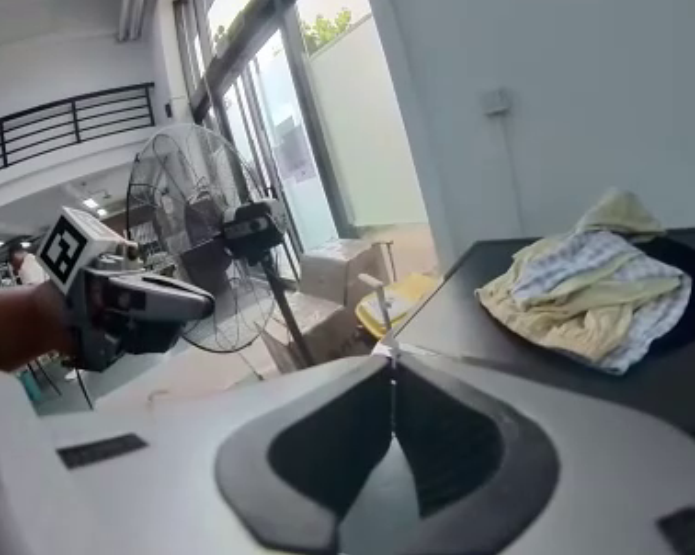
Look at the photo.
How far from the camera would you say pixel (250, 158) is, in centimetres? No need to be exact. Don't use digits.

Two hundred sixty-nine centimetres

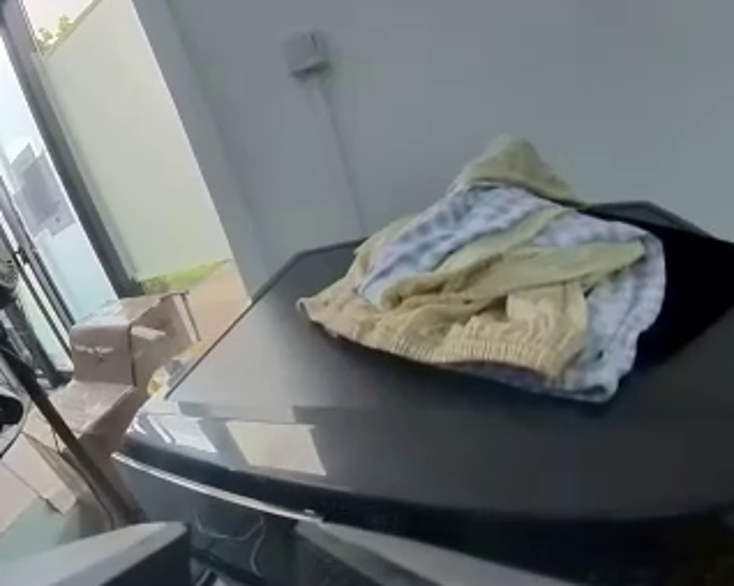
How far from the camera would you say pixel (296, 273) is, in centimetres? No need to be exact. Don't use digits.

Fifty-five centimetres

